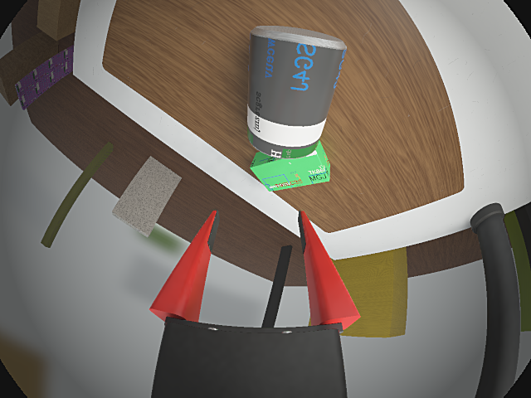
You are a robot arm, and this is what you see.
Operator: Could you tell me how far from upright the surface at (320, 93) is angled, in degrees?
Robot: 49°.
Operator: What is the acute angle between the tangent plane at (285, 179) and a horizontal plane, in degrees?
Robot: 0°.
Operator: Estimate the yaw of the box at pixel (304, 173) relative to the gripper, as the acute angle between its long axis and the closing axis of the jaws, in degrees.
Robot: 31°.
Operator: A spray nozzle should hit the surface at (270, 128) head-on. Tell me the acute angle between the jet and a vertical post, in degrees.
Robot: 13°.
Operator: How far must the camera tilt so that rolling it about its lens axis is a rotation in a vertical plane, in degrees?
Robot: 34°.
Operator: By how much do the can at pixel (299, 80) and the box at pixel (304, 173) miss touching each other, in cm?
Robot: 1.2cm.
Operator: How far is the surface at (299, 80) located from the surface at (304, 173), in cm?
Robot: 13.8cm.
